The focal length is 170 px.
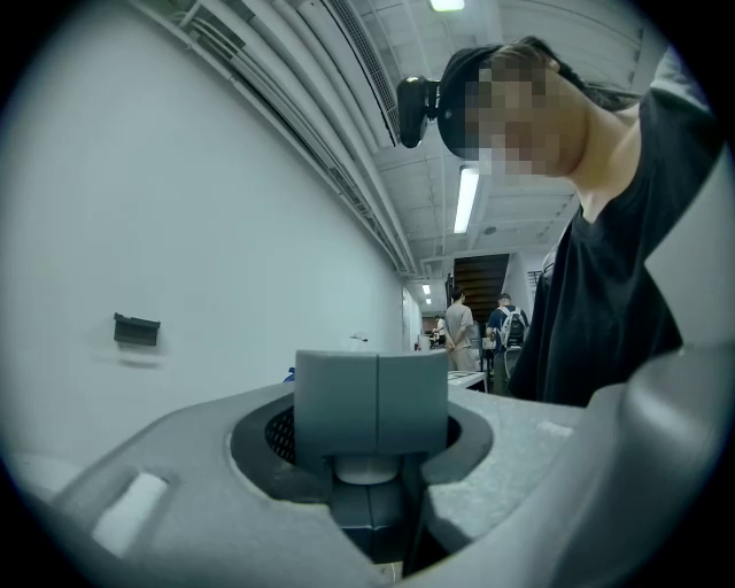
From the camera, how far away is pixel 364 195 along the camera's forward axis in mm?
1677

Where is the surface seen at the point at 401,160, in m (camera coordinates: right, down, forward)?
(0.424, -1.396, 1.597)

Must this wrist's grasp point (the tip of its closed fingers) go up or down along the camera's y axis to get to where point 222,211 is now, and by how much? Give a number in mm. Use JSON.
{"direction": "up", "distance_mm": 450}

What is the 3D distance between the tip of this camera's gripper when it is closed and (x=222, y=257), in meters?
0.941

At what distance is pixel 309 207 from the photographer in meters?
1.360

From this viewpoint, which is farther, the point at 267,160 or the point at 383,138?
the point at 383,138

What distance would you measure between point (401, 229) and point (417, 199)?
46.4cm

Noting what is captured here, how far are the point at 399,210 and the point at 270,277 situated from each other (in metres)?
2.100

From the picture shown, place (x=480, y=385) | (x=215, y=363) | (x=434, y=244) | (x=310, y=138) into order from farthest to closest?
(x=434, y=244)
(x=310, y=138)
(x=215, y=363)
(x=480, y=385)

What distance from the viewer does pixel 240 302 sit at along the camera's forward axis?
79.1 centimetres

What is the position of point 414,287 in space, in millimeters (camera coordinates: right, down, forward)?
(1389, -47, 4529)

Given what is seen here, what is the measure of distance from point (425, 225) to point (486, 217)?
0.976 metres

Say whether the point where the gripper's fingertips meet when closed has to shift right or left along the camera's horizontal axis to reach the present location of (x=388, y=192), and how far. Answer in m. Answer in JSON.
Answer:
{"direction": "right", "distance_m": 0.339}

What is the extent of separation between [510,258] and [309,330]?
4.052 meters

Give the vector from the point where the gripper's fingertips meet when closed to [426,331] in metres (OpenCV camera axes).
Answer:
(2.087, 1.310, 5.245)

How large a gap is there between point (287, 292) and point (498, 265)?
13.371ft

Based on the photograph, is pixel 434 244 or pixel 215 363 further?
pixel 434 244

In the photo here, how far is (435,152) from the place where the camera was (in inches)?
56.52

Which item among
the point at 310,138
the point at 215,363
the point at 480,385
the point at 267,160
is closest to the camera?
the point at 480,385

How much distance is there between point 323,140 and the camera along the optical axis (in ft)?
3.831

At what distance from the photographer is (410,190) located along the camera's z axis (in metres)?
1.996

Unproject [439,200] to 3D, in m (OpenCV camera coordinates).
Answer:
(1.048, -1.211, 2.095)

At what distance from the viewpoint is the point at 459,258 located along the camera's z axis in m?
3.477

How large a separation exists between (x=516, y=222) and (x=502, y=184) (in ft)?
2.873

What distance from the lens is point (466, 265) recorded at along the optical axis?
3.500 m

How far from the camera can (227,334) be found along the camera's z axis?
70.8cm

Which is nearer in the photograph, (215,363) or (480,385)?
(480,385)
